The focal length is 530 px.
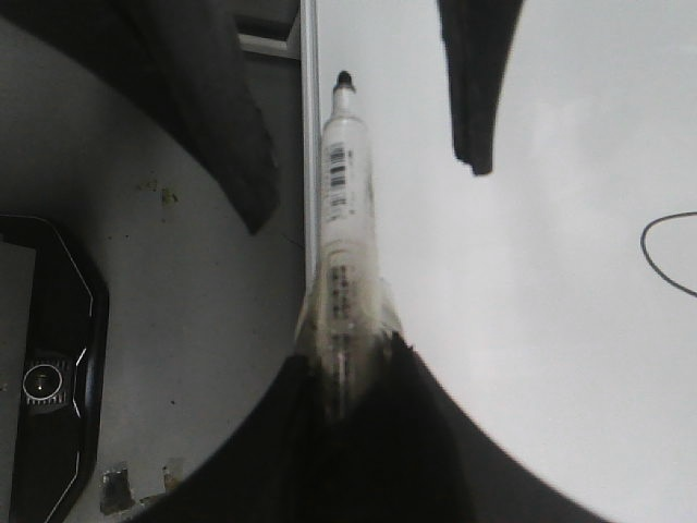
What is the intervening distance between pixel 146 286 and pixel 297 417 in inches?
40.02

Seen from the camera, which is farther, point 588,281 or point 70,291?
point 70,291

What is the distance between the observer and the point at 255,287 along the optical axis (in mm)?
1101

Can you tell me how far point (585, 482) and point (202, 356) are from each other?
866 mm

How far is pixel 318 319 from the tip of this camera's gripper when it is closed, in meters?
0.02

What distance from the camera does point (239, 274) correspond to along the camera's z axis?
1.09m

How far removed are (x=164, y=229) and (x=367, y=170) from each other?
98.6 cm

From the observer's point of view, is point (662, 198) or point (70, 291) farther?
point (70, 291)

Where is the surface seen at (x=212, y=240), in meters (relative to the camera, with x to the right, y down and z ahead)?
(-0.268, -0.018, 1.087)

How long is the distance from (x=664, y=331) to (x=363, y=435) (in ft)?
0.79

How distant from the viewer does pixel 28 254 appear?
0.80 metres

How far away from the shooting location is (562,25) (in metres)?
0.33

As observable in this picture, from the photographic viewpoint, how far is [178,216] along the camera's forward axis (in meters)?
1.08

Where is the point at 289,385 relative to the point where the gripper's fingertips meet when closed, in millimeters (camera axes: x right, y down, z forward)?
(-13, -7, -17)

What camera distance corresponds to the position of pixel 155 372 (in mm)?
1010

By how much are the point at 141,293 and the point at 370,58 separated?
0.77m

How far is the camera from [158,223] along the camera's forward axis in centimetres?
106.1

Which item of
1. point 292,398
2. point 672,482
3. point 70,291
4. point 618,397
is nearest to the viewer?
point 292,398

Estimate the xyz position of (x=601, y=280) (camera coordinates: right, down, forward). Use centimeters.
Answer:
(13.9, 1.7, 29.3)

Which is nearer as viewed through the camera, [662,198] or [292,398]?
[292,398]

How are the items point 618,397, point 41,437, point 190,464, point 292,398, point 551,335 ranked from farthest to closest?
1. point 190,464
2. point 41,437
3. point 551,335
4. point 618,397
5. point 292,398

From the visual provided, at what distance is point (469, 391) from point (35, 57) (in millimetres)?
1074

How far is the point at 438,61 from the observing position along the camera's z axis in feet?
1.26

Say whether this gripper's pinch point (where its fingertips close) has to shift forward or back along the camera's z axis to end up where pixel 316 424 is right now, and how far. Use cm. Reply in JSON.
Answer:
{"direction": "back", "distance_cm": 3.1}

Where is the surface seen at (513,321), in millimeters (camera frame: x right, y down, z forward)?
(100, 43, 319)

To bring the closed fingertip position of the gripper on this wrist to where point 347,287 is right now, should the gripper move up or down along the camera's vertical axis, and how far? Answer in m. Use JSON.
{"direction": "up", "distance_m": 0.023}

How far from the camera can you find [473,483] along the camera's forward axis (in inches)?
2.67
